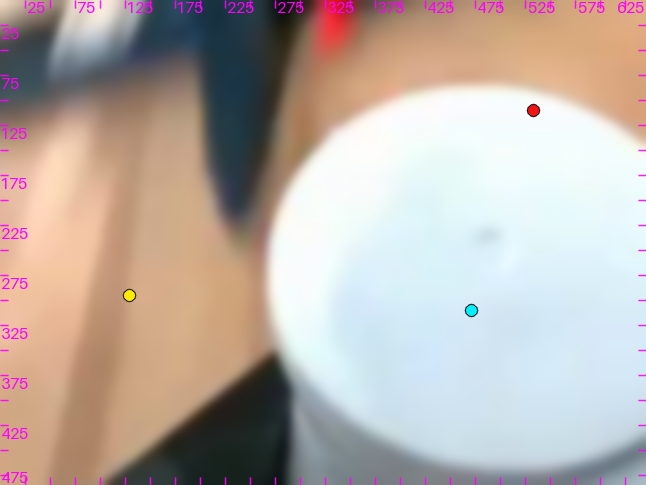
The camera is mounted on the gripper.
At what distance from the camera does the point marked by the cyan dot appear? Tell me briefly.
69 mm, roughly.
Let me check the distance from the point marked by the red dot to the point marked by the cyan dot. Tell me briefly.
They're about 24 mm apart.
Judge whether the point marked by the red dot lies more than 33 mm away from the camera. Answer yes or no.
yes
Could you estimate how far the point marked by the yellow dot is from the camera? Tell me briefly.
Close to 321 mm.
